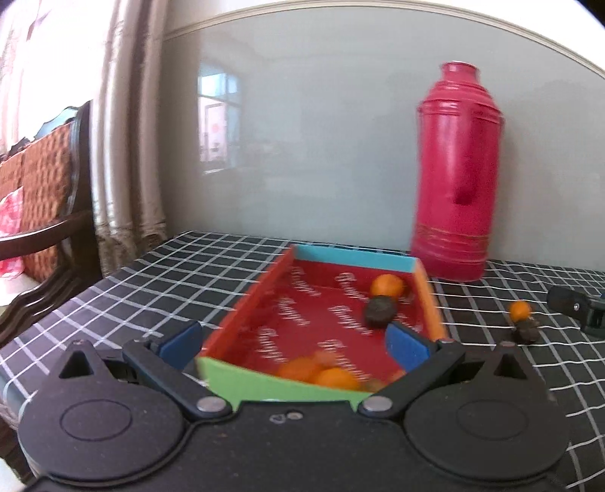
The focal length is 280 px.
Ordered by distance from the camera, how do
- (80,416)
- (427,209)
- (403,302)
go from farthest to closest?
(427,209) → (403,302) → (80,416)

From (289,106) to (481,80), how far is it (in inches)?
16.74

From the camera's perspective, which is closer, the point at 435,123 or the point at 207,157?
the point at 435,123

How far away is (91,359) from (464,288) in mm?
459

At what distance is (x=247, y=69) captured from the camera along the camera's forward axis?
1.750ft

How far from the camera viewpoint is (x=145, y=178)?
57.6 centimetres

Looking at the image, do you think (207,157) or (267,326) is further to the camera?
(207,157)

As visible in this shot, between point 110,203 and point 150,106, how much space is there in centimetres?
24.4

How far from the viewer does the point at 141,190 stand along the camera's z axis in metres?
0.58

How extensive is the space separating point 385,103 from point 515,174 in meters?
0.32

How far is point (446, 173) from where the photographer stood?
0.37 meters

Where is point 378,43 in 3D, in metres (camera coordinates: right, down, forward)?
(0.172, -0.441, 0.445)

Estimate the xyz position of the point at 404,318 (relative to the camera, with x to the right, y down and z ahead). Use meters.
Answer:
(0.129, 0.074, 0.311)

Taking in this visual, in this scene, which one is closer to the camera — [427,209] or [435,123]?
[435,123]

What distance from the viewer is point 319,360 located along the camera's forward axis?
0.22 metres

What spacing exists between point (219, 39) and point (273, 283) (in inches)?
24.23

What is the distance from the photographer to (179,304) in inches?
13.28

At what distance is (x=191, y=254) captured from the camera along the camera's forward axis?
507 mm

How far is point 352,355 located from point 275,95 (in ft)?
1.76

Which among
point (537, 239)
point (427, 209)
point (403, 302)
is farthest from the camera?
point (537, 239)

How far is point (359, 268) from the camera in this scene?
0.37 meters

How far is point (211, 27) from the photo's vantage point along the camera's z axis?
0.51 meters

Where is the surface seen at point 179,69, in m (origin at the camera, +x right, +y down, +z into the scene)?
(-0.302, -0.482, 0.568)
